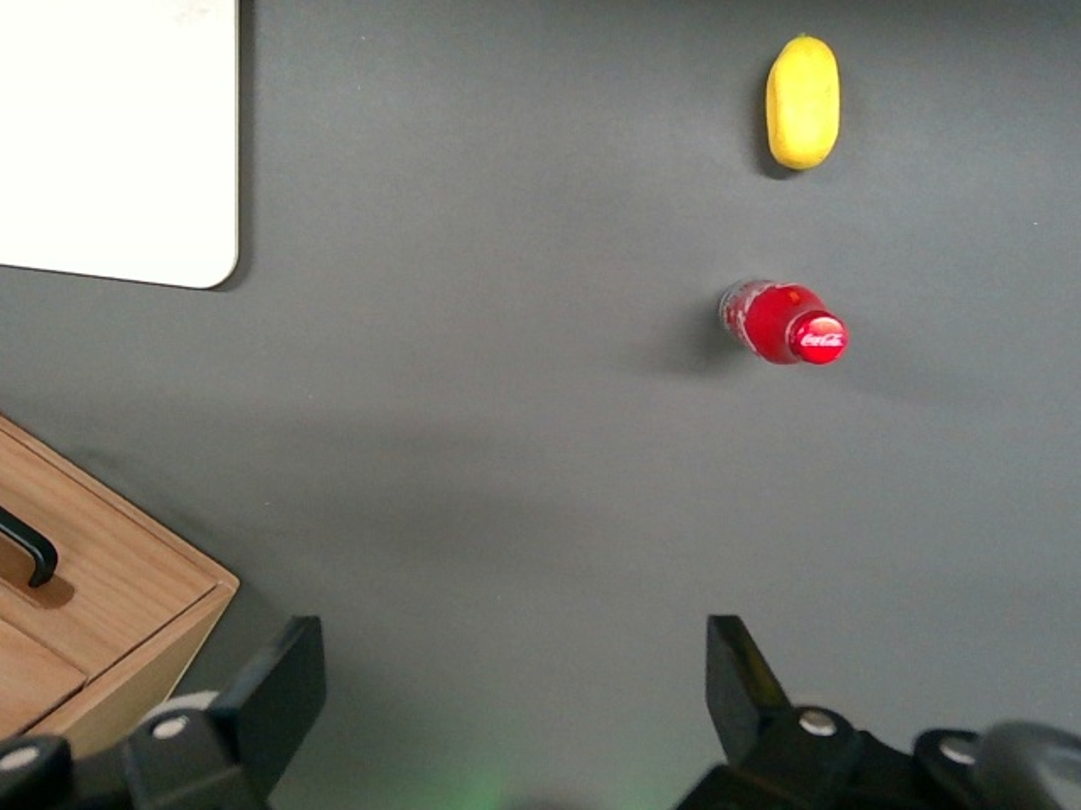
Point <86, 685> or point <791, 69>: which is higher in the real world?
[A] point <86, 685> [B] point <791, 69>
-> A
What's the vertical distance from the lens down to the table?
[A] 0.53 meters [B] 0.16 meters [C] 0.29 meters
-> A
